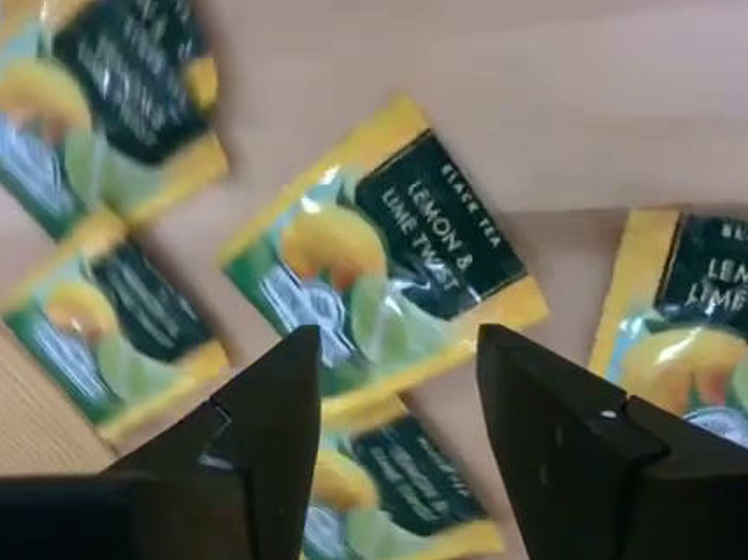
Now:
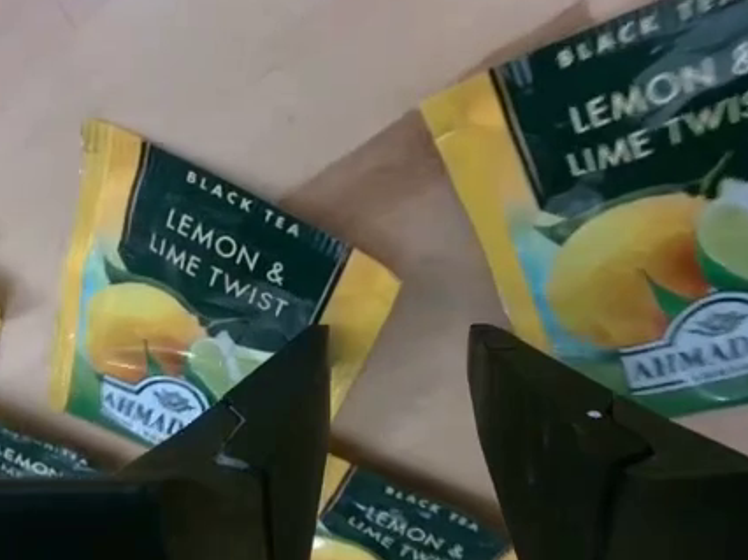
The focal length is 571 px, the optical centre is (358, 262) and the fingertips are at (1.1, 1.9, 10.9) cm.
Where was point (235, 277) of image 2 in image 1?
[434, 249]
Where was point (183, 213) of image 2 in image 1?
[425, 188]
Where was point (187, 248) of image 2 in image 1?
[411, 211]
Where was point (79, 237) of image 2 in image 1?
[325, 163]
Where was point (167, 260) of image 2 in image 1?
[391, 212]
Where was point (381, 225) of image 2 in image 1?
[552, 264]
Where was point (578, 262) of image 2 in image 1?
[655, 349]
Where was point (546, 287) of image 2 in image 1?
[625, 354]
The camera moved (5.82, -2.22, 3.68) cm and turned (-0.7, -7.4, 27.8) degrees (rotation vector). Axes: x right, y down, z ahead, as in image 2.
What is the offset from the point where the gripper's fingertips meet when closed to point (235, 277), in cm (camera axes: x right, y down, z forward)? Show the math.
Match in image 1: (434, 249)
Lens distortion: small
Corrected for the turn = (434, 249) rotated by (0.7, 7.4, -27.8) degrees = (491, 189)
Disparity in x = 491 - 235 = 256 px
Pixels from centre = 491 - 358 = 133 px
Depth = (focal length * move right - pixels from centre * move ahead) / disparity = (571 * 5.82 - 133 * 3.68) / 256 = (3323.22 - 489.44) / 256 = 2833.78 / 256 = 11.1 cm
Right of the camera = (x - centre x) * depth / focal length = (235 - 358) * 11.1 / 571 = -2.4 cm
Down from the camera = (y - centre y) * depth / focal length = (277 - 262) * 11.1 / 571 = 0.3 cm
From the fingertips = (right, down, depth) - fingertips = (-2.4, 0.3, 11.1) - (1.1, 1.9, 10.9) = (-3.5, -1.6, 0.2) cm
Between the fingers? maybe
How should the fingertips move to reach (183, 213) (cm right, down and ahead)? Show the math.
Match in image 1: (425, 188)
Lens distortion: small
Corrected for the turn = (425, 188) rotated by (0.7, 7.4, -27.8) degrees = (453, 139)
Disparity in x = 453 - 183 = 270 px
Pixels from centre = 453 - 358 = 95 px
Depth = (focal length * move right - pixels from centre * move ahead) / disparity = (571 * 5.82 - 95 * 3.68) / 270 = (3323.22 - 349.6) / 270 = 2973.62 / 270 = 11.0 cm
Right of the camera = (x - centre x) * depth / focal length = (183 - 358) * 11.0 / 571 = -3.4 cm
Down from the camera = (y - centre y) * depth / focal length = (213 - 262) * 11.0 / 571 = -0.9 cm
From the fingertips = (right, down, depth) - fingertips = (-3.4, -0.9, 11.0) - (1.1, 1.9, 10.9) = (-4.5, -2.8, 0.1) cm
Between the fingers? no
